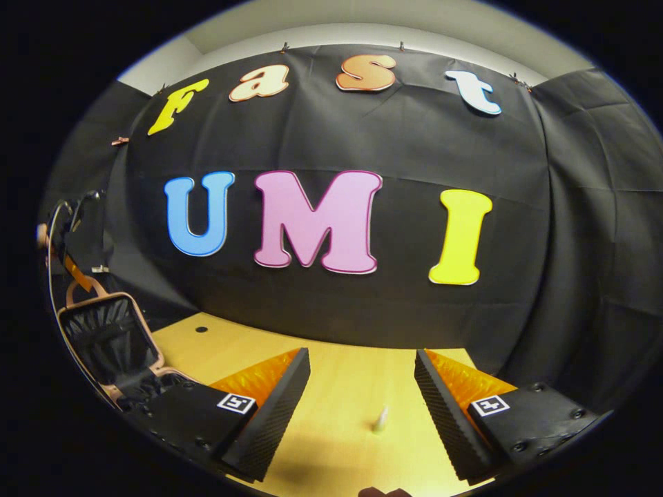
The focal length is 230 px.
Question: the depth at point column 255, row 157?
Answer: about 585 mm

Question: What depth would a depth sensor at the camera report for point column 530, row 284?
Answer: about 501 mm

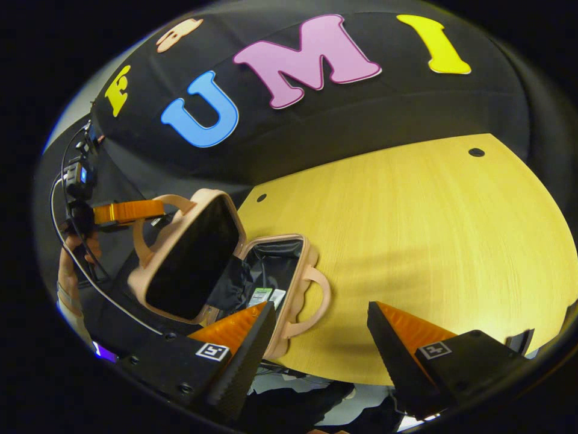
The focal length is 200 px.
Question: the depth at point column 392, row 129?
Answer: about 511 mm

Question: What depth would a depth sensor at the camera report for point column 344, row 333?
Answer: about 284 mm

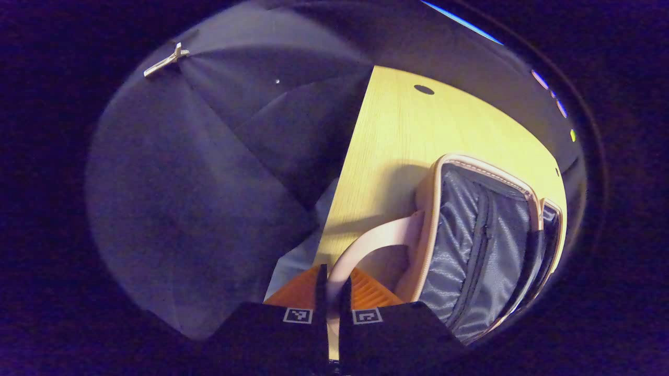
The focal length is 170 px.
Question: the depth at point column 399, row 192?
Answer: about 207 mm

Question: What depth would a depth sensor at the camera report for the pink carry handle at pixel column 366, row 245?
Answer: about 119 mm

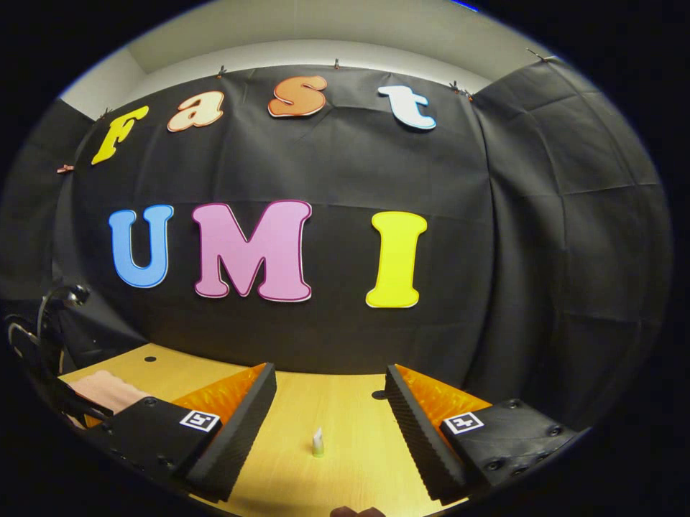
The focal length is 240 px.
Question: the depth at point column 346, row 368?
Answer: about 677 mm

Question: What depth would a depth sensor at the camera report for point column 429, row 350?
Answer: about 676 mm

